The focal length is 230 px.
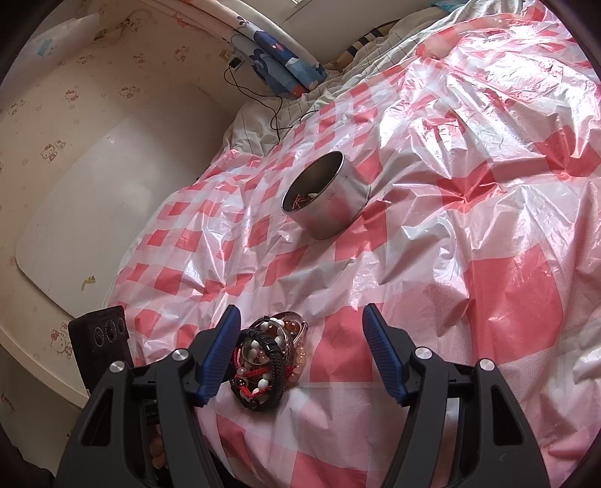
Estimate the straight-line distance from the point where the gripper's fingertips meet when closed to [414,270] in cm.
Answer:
7.2

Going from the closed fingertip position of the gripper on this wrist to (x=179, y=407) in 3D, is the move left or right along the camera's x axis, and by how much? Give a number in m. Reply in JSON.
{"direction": "left", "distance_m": 0.037}

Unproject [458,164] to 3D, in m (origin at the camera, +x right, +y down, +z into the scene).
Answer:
(0.139, -0.078, 0.160)

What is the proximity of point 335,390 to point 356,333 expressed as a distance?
3.8cm

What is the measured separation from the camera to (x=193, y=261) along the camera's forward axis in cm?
45.8

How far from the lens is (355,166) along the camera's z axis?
299 millimetres

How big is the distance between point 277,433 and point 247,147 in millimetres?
876

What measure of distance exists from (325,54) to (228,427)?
1.245 metres

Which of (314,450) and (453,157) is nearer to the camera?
(314,450)

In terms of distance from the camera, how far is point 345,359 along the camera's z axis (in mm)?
129

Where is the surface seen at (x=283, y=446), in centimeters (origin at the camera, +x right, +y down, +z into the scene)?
(-1.3, 13.9, 12.2)

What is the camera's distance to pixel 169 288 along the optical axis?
0.420 metres

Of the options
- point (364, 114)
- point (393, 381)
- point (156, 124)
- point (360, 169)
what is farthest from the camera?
point (156, 124)

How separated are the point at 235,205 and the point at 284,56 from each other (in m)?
0.710

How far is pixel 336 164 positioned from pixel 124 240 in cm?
78.9

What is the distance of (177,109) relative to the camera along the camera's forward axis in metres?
0.928

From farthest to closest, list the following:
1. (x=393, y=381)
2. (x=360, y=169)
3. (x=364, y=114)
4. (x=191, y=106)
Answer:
1. (x=191, y=106)
2. (x=364, y=114)
3. (x=360, y=169)
4. (x=393, y=381)

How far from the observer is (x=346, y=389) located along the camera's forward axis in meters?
0.116

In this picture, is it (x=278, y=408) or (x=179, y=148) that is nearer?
(x=278, y=408)

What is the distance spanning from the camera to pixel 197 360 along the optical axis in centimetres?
7.5

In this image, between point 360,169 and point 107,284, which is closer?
point 360,169

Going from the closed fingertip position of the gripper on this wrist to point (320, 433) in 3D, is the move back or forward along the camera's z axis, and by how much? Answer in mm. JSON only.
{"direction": "back", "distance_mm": 21}

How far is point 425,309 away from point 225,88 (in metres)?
1.460

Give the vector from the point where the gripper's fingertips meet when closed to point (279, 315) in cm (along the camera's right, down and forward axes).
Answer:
(-2.3, 2.5, 9.0)

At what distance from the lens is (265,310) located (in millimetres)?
250

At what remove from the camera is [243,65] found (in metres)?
0.889

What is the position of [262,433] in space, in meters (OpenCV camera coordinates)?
(-0.031, 0.143, 0.139)
